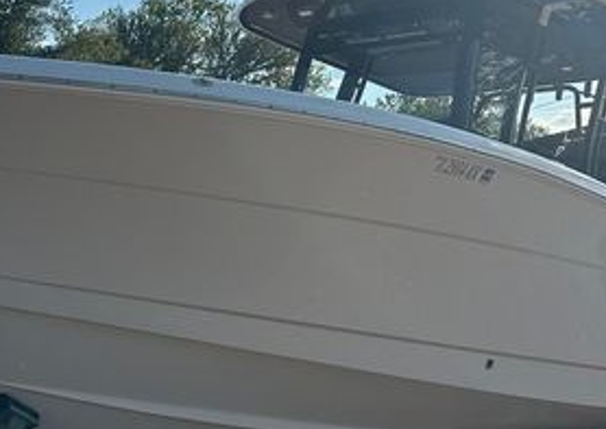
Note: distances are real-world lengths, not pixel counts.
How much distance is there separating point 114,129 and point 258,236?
2.23ft

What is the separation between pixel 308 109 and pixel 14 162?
105 centimetres

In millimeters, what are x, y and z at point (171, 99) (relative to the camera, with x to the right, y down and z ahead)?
(-446, -392, 3949)

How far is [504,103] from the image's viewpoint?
6.19 m

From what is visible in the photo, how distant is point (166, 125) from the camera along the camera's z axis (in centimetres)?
400

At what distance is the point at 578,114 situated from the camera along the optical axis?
6907 millimetres

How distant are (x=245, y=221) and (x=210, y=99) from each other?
1.65 feet

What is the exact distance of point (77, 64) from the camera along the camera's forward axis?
3.89m

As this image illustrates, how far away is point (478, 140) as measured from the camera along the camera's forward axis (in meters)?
4.81

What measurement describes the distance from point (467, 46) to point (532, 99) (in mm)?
590

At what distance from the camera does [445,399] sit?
502 cm

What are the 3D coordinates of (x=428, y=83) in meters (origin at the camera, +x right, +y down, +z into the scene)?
(0.68, -0.71, 6.28)

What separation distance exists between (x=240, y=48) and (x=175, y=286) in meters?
8.42

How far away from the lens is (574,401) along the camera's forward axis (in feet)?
18.2

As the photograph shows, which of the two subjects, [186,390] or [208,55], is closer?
[186,390]

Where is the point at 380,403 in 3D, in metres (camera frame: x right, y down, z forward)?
(0.32, 0.78, 4.85)

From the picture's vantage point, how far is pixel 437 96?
6.12m

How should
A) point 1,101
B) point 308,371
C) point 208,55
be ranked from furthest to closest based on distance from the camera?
point 208,55 → point 308,371 → point 1,101

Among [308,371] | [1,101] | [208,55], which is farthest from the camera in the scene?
[208,55]

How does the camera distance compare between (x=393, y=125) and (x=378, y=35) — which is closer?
(x=393, y=125)

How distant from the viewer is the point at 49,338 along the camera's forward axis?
4204mm

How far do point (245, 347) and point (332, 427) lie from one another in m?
0.66
